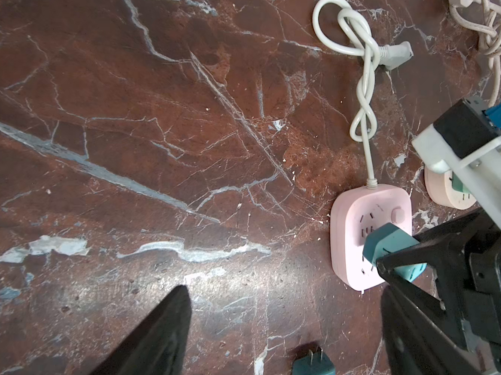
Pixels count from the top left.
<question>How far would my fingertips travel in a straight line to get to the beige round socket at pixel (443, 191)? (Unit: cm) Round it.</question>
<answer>My estimate: 31 centimetres.</answer>
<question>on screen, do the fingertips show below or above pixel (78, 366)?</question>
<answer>The fingertips appear above pixel (78, 366) in the photo.</answer>
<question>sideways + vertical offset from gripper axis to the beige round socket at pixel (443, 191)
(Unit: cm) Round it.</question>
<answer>It's 20 centimetres right and 9 centimetres down in the gripper's frame.</answer>
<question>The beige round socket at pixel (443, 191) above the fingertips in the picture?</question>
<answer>Yes.</answer>
